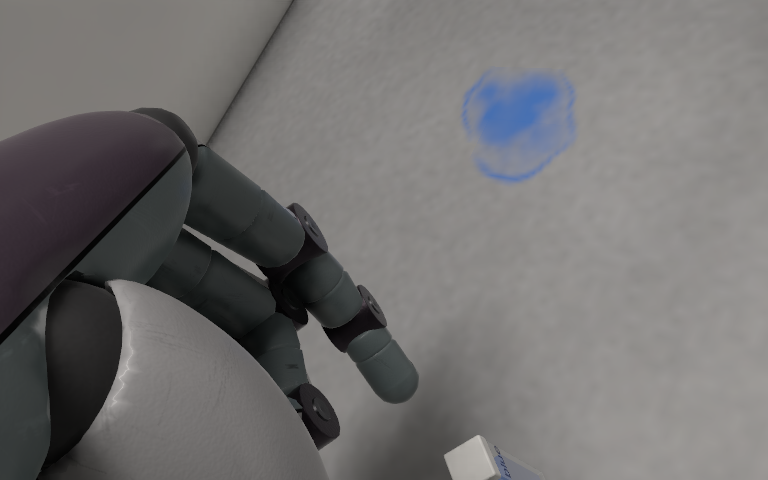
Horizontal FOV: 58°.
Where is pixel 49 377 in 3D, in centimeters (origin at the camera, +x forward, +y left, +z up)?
(7.5, 3.6, -1.5)

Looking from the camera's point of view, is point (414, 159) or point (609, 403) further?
point (414, 159)

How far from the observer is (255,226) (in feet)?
0.504

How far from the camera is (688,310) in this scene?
23.7 cm

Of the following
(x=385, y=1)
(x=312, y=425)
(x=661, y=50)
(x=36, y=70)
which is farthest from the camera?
(x=385, y=1)

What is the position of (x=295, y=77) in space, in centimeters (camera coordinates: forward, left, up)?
(44.5, 5.7, 10.5)

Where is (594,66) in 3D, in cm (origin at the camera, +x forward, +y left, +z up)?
(31.1, -9.5, 7.8)

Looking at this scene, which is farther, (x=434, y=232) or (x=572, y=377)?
(x=434, y=232)

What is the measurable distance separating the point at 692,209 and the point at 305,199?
0.665 ft

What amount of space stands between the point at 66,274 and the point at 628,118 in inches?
10.04

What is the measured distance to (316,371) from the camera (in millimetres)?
318

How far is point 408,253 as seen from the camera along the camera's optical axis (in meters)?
0.320

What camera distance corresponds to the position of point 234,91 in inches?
18.51

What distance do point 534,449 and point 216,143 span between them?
12.06 inches

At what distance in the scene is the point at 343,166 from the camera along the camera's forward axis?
0.376 m

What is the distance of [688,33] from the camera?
0.953 ft

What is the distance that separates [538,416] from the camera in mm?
249

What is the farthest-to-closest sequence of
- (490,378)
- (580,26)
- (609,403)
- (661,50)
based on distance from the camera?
(580,26) → (661,50) → (490,378) → (609,403)

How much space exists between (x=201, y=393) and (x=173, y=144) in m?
0.051

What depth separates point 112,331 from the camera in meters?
0.081

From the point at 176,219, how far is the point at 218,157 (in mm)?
32

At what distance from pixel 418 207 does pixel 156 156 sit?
0.745ft

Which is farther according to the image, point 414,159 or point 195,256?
point 414,159
